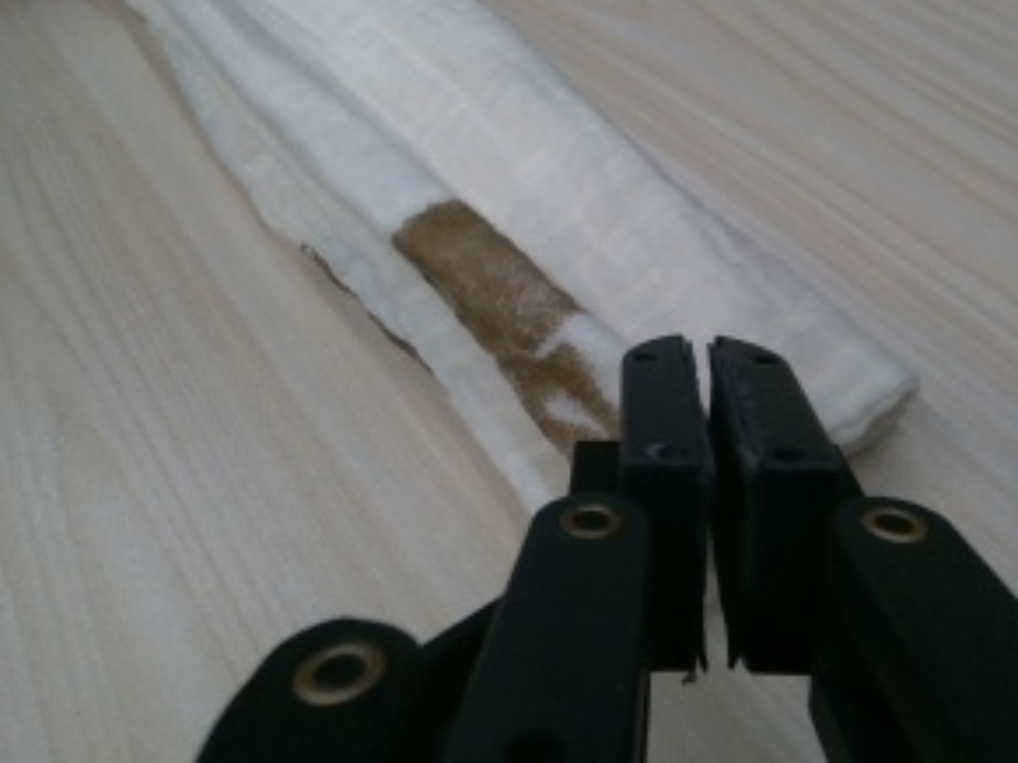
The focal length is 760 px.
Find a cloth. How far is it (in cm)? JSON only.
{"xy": [414, 148], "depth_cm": 17.0}
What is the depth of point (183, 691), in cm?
12.5
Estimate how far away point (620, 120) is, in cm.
19.0
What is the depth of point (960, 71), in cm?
19.1
